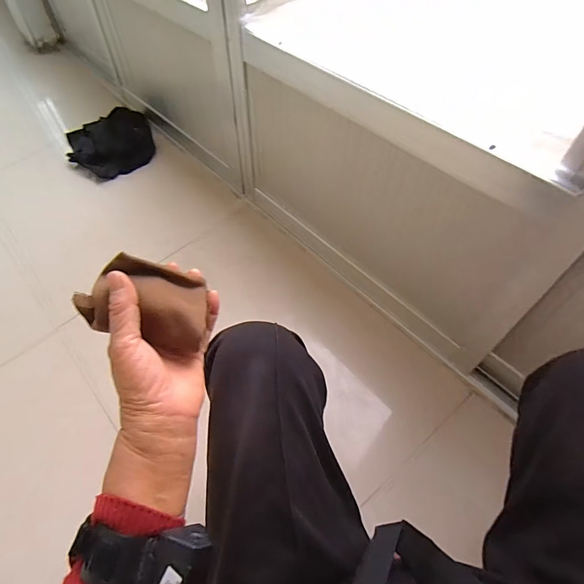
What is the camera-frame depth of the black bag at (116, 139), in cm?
138.7
